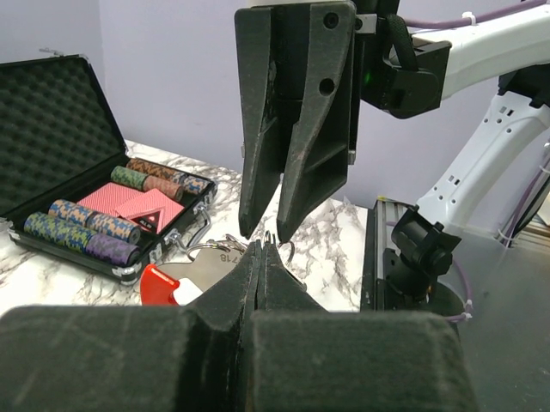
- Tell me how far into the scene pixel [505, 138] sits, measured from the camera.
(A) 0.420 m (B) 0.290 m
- (A)
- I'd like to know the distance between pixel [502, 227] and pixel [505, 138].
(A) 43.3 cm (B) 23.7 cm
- (A)
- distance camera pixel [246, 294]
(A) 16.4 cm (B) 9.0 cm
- (B)
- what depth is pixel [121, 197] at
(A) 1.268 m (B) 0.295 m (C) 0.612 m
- (C)
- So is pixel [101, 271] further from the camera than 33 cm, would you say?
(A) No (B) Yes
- (B)
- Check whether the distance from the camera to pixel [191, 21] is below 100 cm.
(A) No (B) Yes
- (B)
